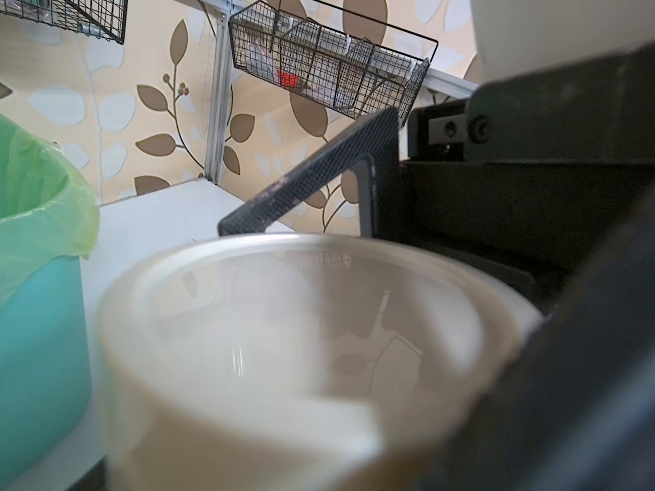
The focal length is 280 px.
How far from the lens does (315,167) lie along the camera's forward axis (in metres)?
0.107

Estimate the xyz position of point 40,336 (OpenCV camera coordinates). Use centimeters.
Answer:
(-20.8, 6.1, 18.5)

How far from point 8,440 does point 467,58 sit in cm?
77.0

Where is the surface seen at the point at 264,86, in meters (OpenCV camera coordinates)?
(-0.166, -0.387, 0.705)

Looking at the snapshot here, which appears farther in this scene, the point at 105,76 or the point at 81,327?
the point at 105,76

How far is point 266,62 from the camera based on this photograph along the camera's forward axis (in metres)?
0.546

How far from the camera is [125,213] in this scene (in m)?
0.560

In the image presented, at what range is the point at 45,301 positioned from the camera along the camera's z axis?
17.7 cm

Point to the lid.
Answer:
(300, 318)

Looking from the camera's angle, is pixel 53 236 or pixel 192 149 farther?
pixel 192 149

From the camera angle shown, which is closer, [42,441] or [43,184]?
[43,184]

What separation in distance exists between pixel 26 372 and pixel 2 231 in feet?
0.391

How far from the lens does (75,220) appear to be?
171 mm

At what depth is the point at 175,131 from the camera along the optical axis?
0.673 metres

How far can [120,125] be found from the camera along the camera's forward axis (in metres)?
0.548

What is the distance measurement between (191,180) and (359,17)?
0.572 m

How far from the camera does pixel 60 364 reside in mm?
216

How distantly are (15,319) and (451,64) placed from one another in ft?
2.242
